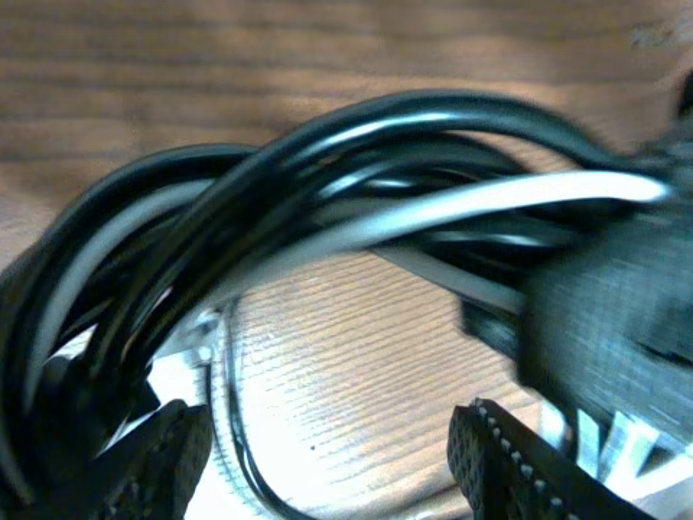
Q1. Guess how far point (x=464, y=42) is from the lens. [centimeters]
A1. 25.0 cm

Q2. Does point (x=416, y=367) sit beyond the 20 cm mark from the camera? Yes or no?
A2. yes

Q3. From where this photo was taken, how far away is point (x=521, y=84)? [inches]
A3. 10.7 in

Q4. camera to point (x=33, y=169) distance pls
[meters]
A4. 0.165 m

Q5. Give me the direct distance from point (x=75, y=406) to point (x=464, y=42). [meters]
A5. 0.246 m

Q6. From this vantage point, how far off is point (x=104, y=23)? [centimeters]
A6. 17.1 cm

